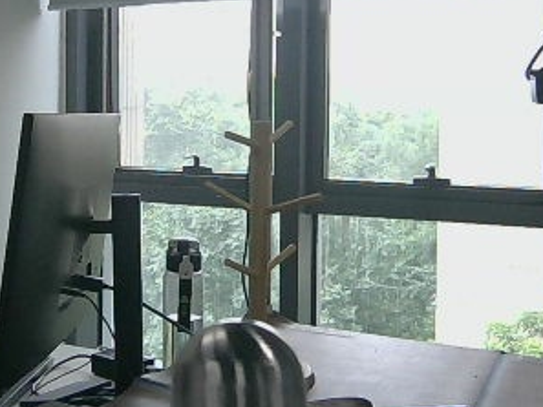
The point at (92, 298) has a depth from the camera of 128.5 cm.
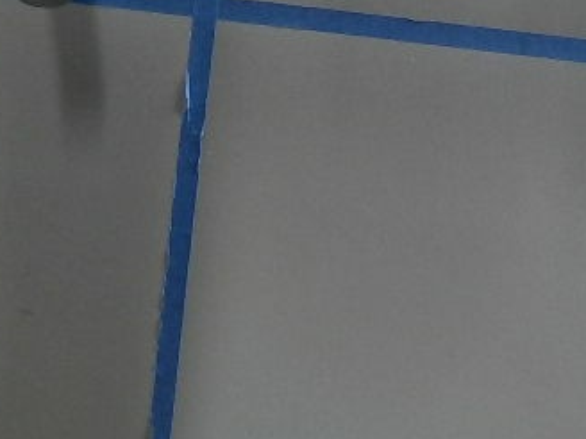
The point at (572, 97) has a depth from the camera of 34.8 cm.
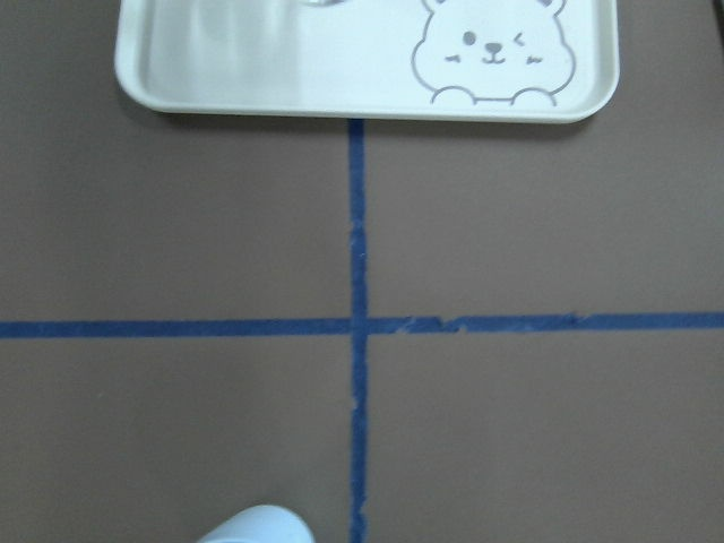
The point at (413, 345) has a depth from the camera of 31.0 cm.
